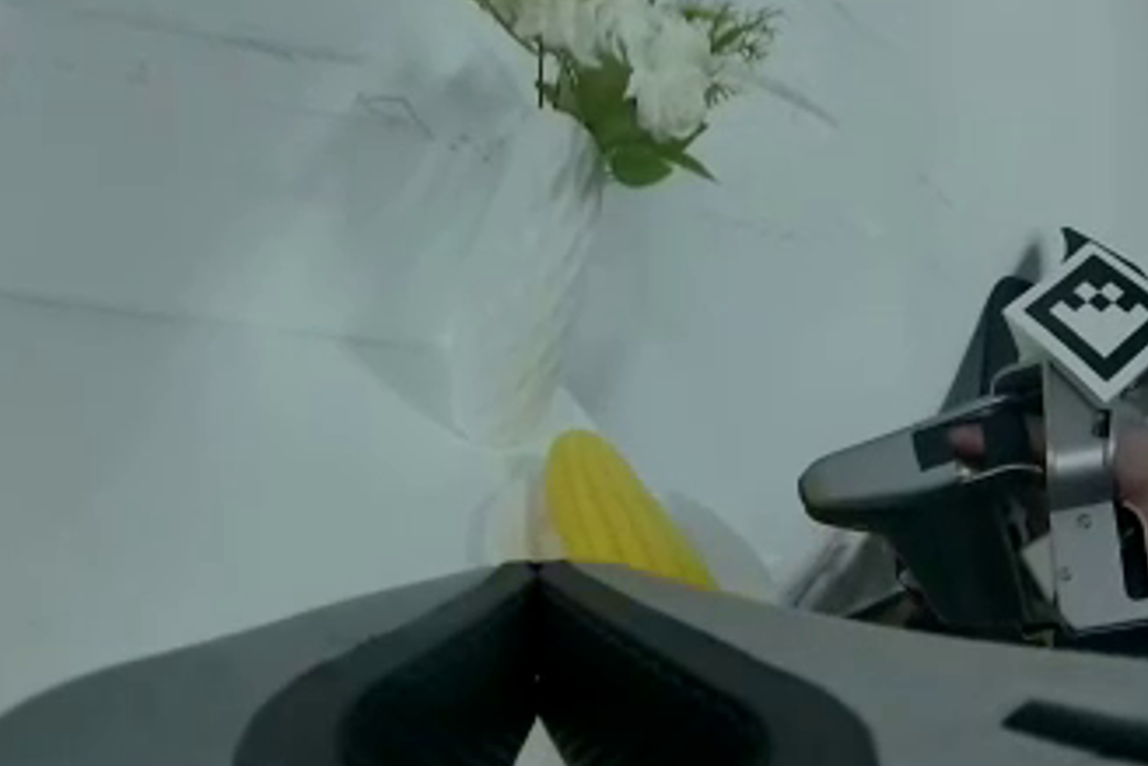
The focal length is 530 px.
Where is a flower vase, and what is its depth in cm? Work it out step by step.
Pixel: (523, 285)
Endpoints: (466, 265), (579, 292)
Span in the image = √((579 - 466)² + (292 - 265)²) = 116 px
True span ≈ 7.1 cm
Depth = focal length × true span / span in the image = 530 × 7.1 / 116 = 32.4 cm
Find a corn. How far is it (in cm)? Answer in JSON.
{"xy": [607, 512], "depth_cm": 23.2}
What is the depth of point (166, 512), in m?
0.204
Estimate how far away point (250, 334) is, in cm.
38.1
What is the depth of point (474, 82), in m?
0.391
